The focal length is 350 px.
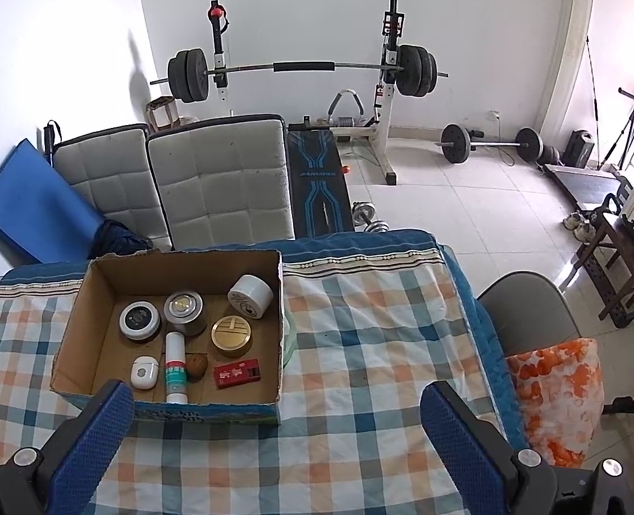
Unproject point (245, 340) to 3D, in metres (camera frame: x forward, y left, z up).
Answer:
(0.504, 0.105, -0.123)

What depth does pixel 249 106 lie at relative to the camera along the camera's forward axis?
6.566 ft

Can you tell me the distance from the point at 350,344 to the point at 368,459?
0.591ft

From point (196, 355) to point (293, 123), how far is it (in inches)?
75.34

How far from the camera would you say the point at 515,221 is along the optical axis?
1754 mm

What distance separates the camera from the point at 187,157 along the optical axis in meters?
0.861

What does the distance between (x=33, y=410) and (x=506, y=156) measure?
9.189 ft

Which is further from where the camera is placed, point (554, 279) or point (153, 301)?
point (554, 279)

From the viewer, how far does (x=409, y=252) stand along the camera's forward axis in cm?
63.1

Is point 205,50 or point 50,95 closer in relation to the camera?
point 50,95

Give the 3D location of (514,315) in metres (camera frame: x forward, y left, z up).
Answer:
(0.544, -0.351, -0.095)

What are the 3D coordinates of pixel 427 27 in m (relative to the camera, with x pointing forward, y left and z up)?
(1.710, -0.703, 1.391)

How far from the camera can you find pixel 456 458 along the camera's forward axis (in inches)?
3.29

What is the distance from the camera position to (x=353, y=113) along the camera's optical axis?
208.9 centimetres

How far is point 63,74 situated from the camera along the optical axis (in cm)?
88.5

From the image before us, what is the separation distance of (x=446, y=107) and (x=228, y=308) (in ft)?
7.128

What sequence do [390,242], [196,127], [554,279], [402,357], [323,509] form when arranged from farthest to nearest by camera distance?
[554,279] → [196,127] → [390,242] → [402,357] → [323,509]

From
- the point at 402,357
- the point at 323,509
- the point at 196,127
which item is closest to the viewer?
the point at 323,509

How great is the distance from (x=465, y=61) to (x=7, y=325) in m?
2.538

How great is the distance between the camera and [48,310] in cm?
54.1

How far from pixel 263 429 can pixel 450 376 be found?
0.950 ft

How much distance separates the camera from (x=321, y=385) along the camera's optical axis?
485 millimetres
